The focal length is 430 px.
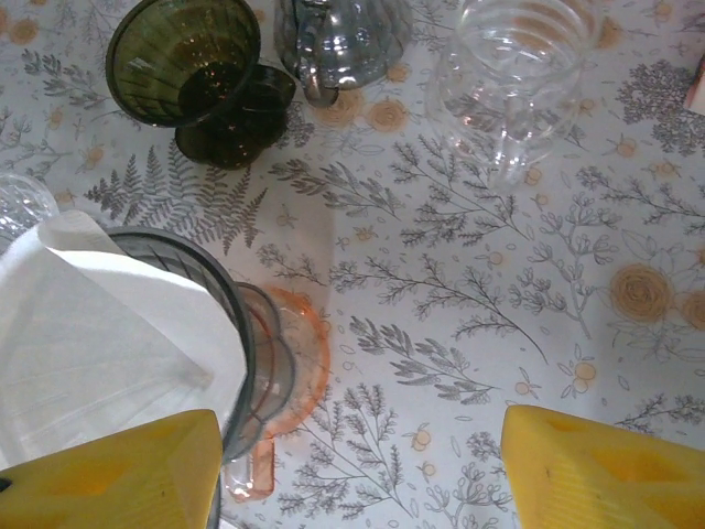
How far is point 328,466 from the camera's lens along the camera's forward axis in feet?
0.954

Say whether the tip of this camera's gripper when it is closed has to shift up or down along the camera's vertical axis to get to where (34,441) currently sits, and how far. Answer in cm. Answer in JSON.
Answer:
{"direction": "down", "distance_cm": 3.1}

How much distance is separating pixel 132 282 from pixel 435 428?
0.215 metres

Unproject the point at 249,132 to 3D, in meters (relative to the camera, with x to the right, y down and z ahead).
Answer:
(-0.082, -0.101, 0.330)

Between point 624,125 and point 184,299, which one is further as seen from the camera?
point 624,125

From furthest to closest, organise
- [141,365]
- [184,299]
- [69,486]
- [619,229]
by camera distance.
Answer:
[619,229]
[141,365]
[184,299]
[69,486]

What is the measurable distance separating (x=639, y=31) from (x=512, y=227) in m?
0.185

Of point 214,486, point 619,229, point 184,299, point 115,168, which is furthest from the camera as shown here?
point 115,168

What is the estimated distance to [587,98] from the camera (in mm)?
320

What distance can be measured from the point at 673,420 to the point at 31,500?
331 millimetres

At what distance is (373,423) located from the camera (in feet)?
0.960

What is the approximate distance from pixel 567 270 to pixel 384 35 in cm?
21.2

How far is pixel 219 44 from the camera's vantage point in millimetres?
311

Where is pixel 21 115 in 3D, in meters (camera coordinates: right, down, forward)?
(-0.303, -0.135, 0.385)

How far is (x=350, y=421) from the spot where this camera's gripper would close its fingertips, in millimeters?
214

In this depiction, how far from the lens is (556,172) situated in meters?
0.311

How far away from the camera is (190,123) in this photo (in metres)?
0.268

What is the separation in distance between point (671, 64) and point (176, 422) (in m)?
0.399

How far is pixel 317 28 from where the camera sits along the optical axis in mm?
281

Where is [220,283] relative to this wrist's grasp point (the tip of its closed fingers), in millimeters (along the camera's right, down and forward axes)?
(-50, -29, 62)

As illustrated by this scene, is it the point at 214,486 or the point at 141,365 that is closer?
the point at 214,486

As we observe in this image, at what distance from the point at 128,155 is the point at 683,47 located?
1.459ft

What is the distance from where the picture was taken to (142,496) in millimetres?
62

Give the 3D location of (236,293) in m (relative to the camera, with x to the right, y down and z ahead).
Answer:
(-0.043, 0.011, 0.153)

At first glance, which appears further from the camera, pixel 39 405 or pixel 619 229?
pixel 619 229

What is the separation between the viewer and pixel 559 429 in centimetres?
7.8

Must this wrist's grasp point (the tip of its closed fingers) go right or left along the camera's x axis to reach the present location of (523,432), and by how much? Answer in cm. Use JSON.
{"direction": "right", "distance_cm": 3.1}
